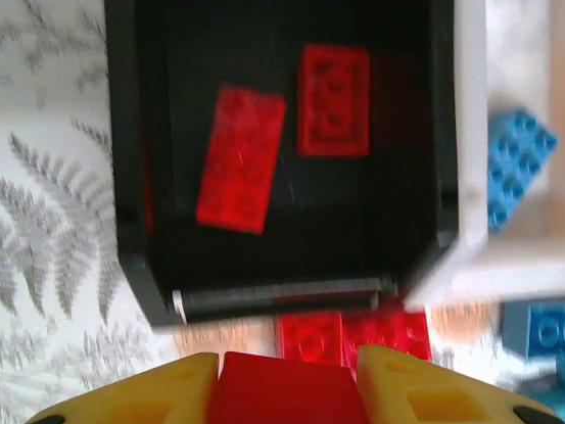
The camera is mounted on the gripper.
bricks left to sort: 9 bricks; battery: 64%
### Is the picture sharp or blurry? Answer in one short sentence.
The picture is rather blurry.

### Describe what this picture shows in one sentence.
A gripper with yellow fingers is near a black bin holding red toy bricks, with more red and blue bricks around it on a surface with a leafy pattern.

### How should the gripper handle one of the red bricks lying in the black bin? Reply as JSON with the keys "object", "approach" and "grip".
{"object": "red brick in the black bin", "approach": "come straight down from above, keeping clear of the bin walls", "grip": "close on two opposite long sides with gentle, firm pressure"}

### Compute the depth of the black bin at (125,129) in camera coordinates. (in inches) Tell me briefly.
From where the picture was taken, the black bin at (125,129) is about 5.0 inches away.

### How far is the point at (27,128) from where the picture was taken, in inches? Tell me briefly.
Along the camera's viewing axis, the point at (27,128) is 7.6 inches out.

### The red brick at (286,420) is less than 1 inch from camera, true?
No.

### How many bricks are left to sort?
9 bricks

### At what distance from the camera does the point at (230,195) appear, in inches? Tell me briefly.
In camera coordinates, the point at (230,195) has a depth of 7.4 inches.

